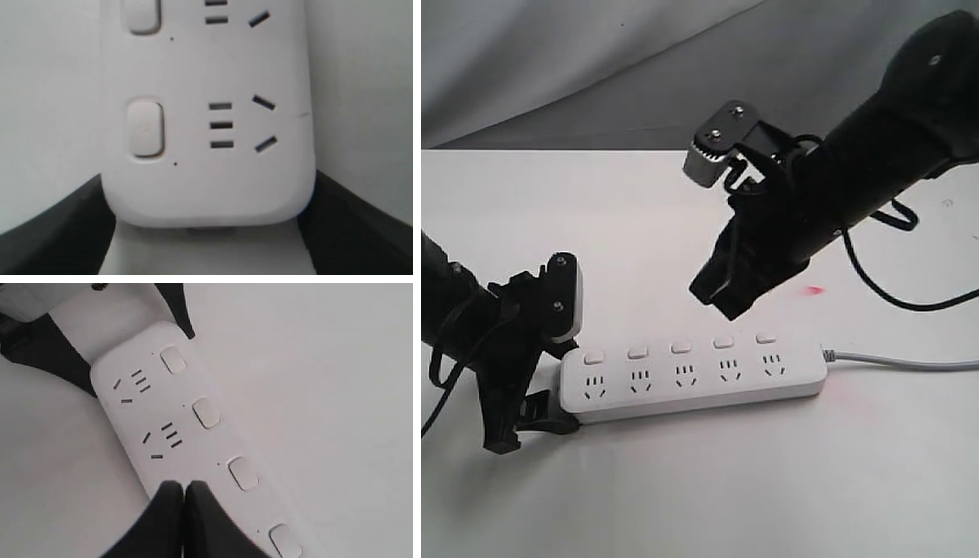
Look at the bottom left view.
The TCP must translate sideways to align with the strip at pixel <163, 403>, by 0.009 metres to the left.
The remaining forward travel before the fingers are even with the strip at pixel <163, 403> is 0.133 metres.
